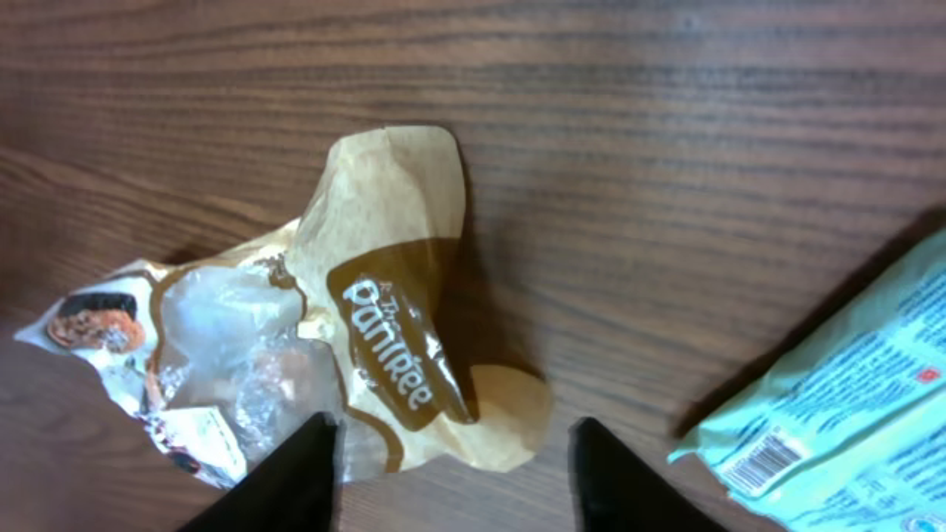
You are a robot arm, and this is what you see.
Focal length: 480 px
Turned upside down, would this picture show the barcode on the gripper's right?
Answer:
No.
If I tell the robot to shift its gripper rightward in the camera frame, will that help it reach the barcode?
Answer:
Yes.
